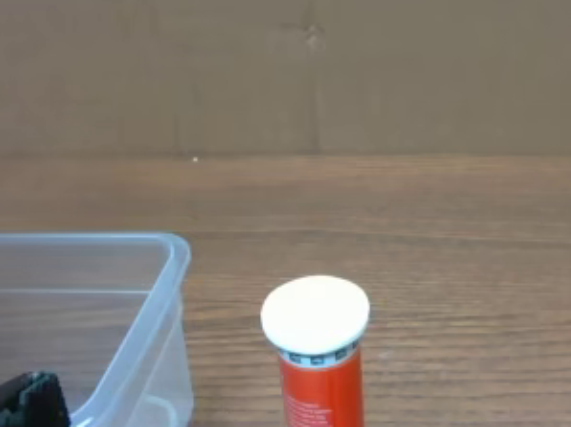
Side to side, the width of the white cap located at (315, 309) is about 3.4 cm.
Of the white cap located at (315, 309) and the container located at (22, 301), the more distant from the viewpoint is the container.
